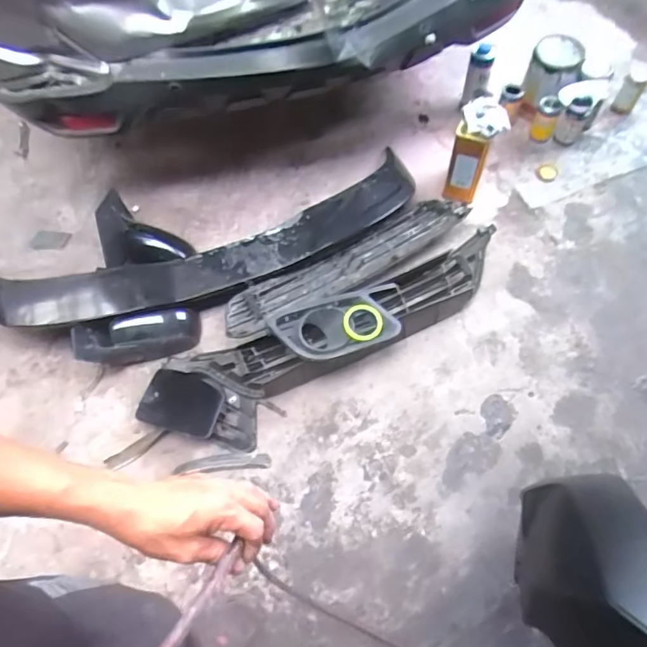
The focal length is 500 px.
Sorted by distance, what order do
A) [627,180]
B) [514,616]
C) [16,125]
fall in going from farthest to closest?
[16,125], [627,180], [514,616]

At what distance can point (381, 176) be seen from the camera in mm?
1491

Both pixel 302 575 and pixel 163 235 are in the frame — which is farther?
pixel 163 235

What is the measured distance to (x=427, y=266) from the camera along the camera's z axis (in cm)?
139.7

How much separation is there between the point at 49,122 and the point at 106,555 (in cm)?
109.5

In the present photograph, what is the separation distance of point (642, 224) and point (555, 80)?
0.526 metres

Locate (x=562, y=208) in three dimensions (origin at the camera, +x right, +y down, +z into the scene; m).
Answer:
(0.742, -0.357, 1.547)

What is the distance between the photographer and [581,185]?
1.568 metres

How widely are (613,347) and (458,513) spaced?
639mm

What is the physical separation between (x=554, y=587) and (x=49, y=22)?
5.023 ft

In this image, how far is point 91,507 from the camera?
405 mm

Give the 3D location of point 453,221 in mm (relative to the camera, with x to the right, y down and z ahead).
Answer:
(379, -298, 1459)

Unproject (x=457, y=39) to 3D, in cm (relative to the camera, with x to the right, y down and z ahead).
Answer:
(36.8, -77.9, 136.9)

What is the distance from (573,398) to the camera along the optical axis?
51.68 inches

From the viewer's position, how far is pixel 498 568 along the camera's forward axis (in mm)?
1139

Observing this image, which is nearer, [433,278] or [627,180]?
[433,278]

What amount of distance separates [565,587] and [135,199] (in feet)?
4.849

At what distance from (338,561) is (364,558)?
0.199 ft

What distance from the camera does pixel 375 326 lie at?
4.194 feet

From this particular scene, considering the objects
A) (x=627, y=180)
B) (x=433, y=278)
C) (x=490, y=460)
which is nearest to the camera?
(x=490, y=460)

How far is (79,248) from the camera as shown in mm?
1567

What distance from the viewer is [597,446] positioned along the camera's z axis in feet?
4.132
